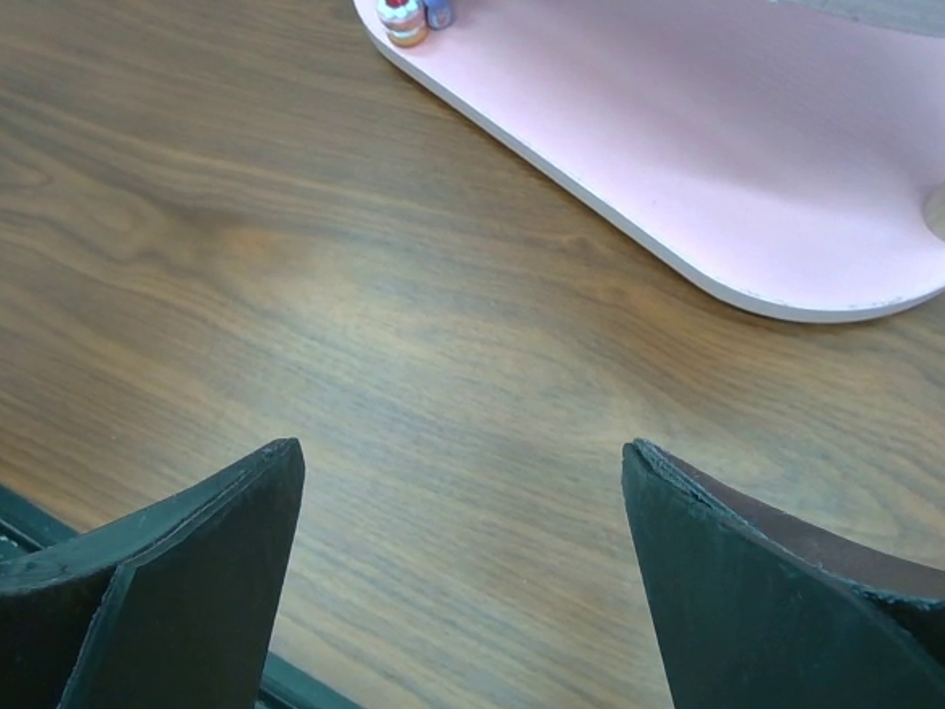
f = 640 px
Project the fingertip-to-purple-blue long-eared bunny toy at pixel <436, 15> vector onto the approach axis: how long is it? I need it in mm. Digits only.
293
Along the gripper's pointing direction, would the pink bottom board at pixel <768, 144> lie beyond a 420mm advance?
no
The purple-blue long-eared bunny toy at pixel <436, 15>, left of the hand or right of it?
left
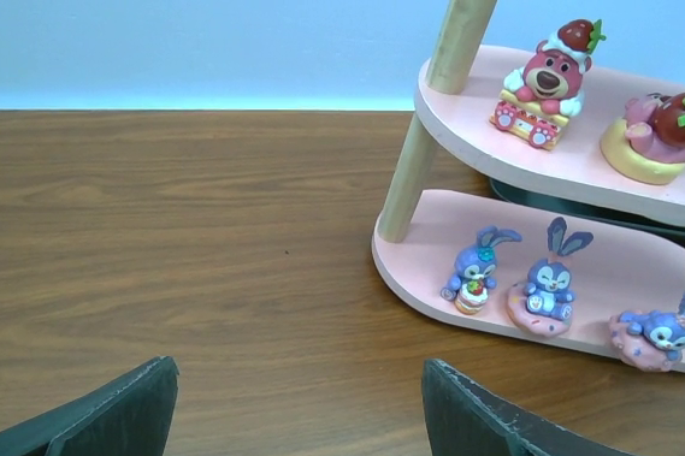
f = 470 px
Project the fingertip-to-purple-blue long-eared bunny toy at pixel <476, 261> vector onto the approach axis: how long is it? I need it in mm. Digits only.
209
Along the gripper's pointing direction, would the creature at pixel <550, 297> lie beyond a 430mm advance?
no
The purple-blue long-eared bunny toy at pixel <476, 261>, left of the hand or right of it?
right
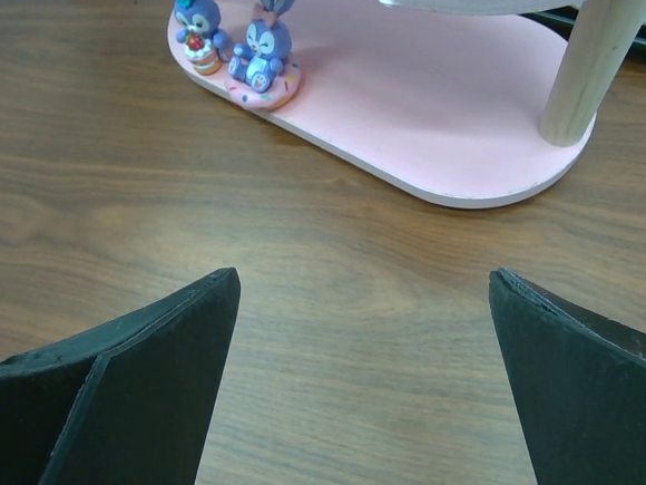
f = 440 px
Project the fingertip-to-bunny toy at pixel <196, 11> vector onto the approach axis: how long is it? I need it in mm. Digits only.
264
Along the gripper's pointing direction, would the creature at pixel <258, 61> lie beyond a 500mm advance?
no
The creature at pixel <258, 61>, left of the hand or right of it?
left
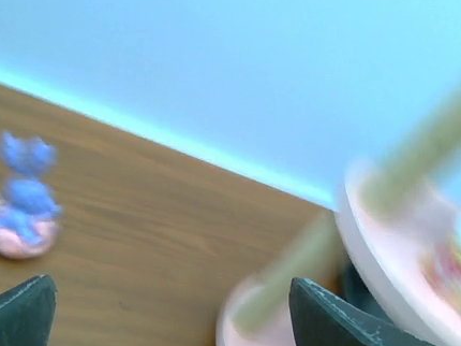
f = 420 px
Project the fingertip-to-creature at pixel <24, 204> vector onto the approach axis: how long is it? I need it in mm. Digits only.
157
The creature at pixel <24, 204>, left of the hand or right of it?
left
